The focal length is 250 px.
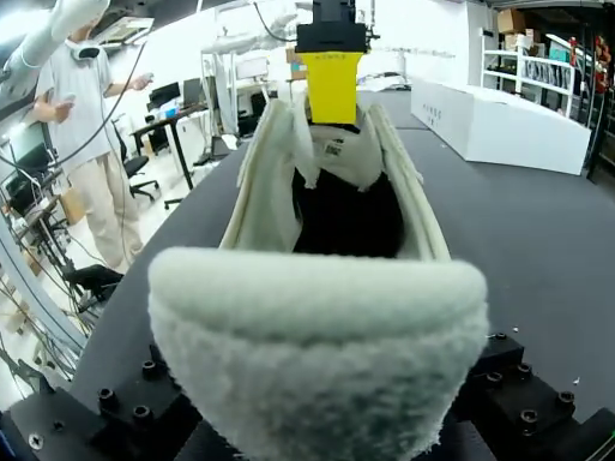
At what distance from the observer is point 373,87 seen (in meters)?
1.125

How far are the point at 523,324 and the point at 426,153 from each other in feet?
0.989

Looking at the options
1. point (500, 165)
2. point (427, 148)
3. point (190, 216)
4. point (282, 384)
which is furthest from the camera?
point (427, 148)

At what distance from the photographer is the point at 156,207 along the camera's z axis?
2094mm

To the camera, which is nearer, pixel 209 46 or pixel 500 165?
pixel 500 165

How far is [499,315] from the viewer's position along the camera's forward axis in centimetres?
12.0

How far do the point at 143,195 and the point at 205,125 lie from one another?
0.937 m

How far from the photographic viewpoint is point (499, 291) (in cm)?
13.4

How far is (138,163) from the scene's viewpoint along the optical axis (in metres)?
2.027

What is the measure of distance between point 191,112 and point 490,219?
212.9cm

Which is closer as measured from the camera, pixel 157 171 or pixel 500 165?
pixel 500 165

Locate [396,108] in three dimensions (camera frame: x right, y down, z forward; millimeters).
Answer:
(254, -366, 661)

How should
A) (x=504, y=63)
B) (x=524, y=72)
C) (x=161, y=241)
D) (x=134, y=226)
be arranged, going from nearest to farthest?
1. (x=161, y=241)
2. (x=134, y=226)
3. (x=524, y=72)
4. (x=504, y=63)

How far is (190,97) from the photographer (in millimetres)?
1809

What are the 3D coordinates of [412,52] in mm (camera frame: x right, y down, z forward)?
(1550, -2826, 3011)

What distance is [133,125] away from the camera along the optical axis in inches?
142.69

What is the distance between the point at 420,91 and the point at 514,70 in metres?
4.189

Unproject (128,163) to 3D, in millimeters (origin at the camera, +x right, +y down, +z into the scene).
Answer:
(-1860, -671, 2072)

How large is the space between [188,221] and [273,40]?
1.572m

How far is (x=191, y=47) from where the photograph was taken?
126.19 inches

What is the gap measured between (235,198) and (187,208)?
6.6cm

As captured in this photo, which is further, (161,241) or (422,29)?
(422,29)

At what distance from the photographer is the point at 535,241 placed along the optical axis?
16.2 centimetres
